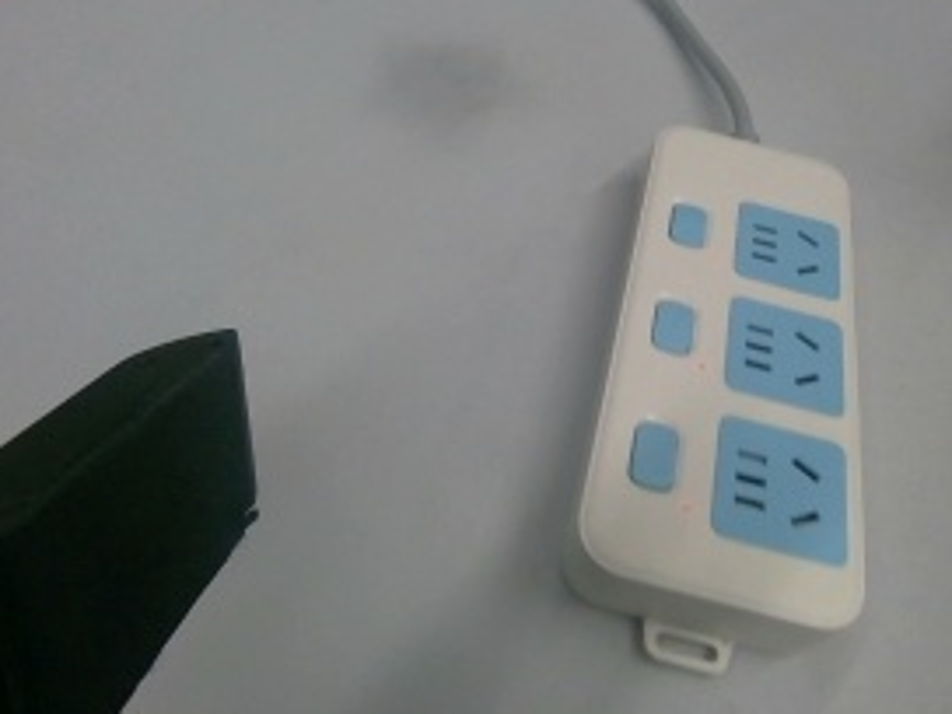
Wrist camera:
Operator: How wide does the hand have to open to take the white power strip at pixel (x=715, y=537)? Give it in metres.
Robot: 0.069
